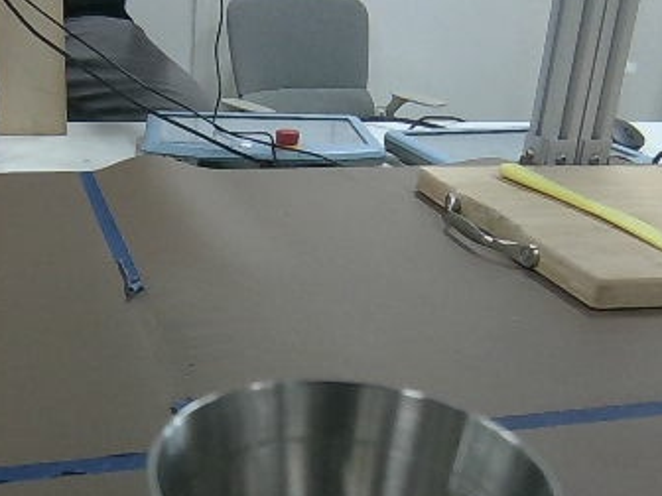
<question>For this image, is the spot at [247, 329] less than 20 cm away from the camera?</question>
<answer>No</answer>
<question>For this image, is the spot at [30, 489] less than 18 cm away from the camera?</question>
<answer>No</answer>
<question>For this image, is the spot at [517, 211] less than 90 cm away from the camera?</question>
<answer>Yes</answer>
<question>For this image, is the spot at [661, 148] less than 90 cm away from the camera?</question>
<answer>No</answer>
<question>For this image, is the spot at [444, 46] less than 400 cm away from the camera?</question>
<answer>Yes</answer>
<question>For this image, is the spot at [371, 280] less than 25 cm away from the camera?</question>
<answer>No</answer>
